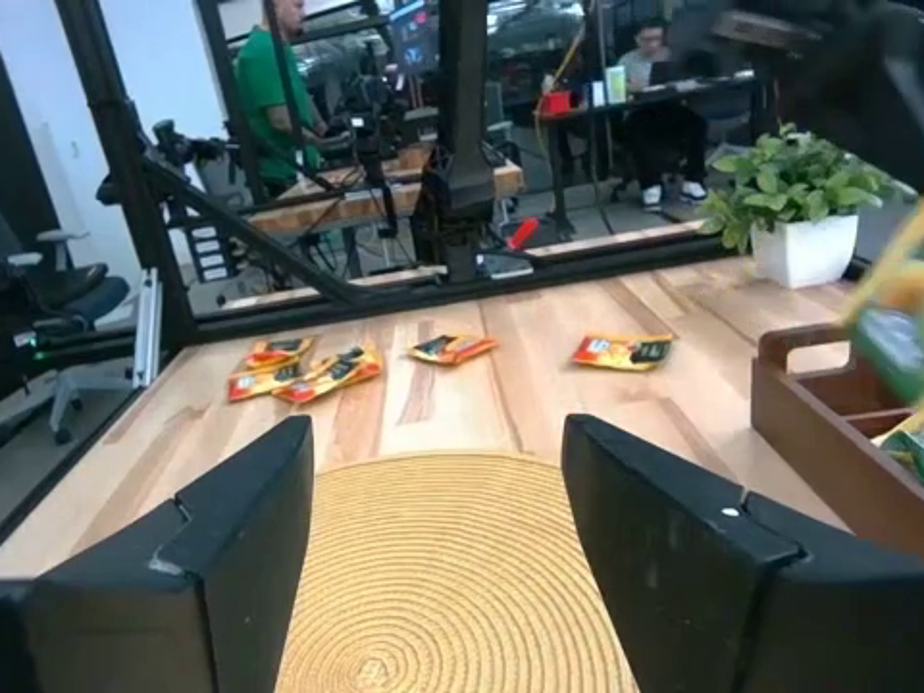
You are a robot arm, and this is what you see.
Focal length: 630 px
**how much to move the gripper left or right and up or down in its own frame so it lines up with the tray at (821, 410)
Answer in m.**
right: 0.224 metres; down: 0.097 metres

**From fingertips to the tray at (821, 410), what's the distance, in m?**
0.321 metres

